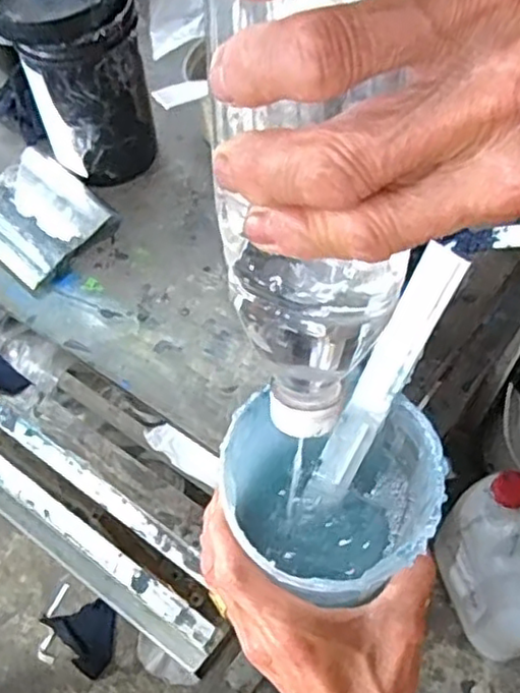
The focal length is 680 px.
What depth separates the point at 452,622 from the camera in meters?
1.17

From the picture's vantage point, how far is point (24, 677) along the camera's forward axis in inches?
43.44

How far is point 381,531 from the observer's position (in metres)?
0.35

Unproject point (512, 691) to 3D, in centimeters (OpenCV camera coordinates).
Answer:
(42.4, 58.4, 110.6)

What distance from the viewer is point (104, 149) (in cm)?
64.7

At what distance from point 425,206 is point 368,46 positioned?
1.61 inches

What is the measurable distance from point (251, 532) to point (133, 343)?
275mm

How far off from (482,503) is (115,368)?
681 millimetres

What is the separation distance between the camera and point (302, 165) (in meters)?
0.19

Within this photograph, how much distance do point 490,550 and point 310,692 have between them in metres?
0.77

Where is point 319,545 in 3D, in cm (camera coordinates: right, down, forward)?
(3.0, 10.5, 34.7)

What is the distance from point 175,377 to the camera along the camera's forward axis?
56.3 cm

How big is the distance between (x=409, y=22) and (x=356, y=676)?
0.884ft

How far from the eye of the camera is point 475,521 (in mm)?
1032

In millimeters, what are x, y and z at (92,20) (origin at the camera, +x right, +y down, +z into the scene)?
(-132, -247, 559)

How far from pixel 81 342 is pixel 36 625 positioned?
0.80 metres

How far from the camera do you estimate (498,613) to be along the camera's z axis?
1.01 meters

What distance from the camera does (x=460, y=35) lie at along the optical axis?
166 millimetres
